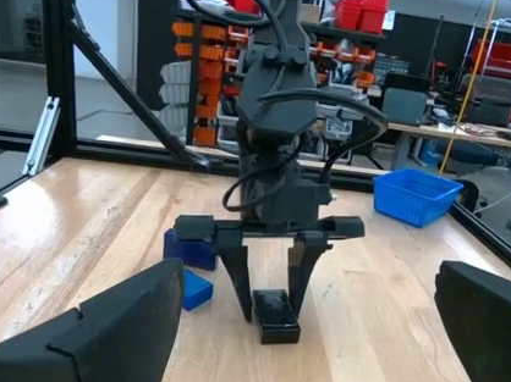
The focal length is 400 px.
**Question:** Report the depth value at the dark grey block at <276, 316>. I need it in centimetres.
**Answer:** Somewhere near 36.3 centimetres.

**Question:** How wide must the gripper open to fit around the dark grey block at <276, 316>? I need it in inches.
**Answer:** Something like 1.4 inches.

